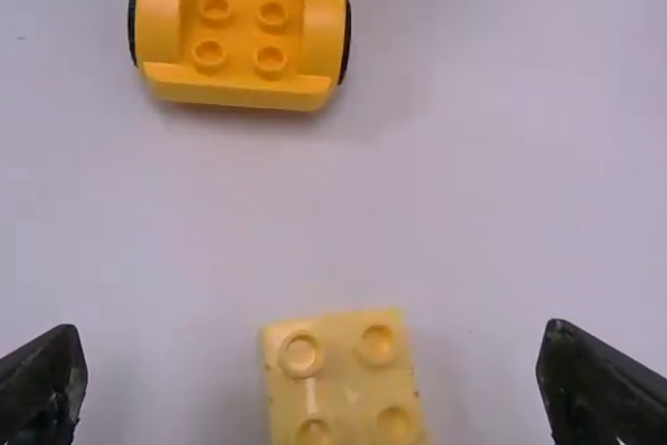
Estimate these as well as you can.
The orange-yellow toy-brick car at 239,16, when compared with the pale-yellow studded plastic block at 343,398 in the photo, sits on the left.
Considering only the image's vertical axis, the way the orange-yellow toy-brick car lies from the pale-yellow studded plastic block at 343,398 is up.
